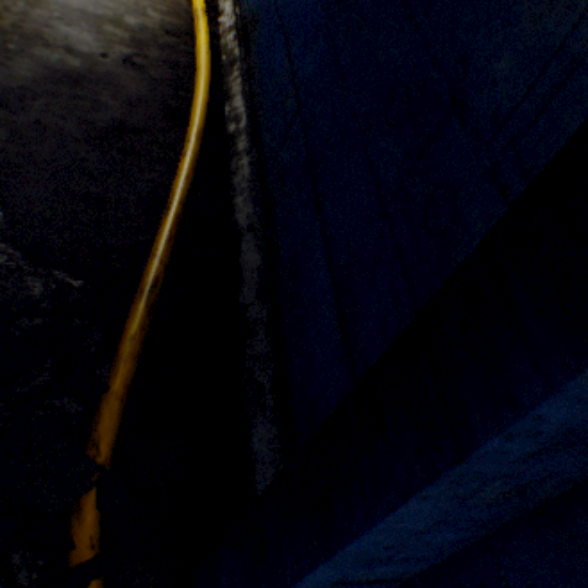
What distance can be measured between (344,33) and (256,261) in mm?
928

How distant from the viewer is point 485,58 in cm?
110

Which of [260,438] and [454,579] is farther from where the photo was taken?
[260,438]

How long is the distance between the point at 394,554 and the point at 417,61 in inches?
42.1

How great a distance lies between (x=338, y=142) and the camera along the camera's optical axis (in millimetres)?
1745

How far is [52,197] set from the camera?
2.25 m

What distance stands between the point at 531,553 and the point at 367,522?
316 mm

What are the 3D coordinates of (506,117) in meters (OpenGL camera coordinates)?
(0.40, 0.33, -1.03)

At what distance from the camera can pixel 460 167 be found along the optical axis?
1149 millimetres

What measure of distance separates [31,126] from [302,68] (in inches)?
48.0

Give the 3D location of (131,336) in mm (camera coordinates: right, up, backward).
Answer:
(-538, -130, -1949)

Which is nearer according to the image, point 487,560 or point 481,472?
point 481,472

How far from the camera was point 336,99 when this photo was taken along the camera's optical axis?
1797mm

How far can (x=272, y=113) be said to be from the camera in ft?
8.07

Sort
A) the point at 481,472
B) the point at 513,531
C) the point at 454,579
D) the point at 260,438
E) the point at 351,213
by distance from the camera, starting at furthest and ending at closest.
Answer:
1. the point at 260,438
2. the point at 351,213
3. the point at 454,579
4. the point at 513,531
5. the point at 481,472

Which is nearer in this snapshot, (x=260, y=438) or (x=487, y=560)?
(x=487, y=560)

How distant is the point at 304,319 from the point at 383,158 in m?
0.61

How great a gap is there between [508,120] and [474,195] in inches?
6.1

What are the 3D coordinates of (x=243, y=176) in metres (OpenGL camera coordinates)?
(-0.23, 0.56, -2.59)

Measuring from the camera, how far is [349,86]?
1714 mm

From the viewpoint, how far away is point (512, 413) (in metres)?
0.54

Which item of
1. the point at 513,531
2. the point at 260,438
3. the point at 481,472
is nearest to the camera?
the point at 481,472

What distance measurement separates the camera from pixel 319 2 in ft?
6.78
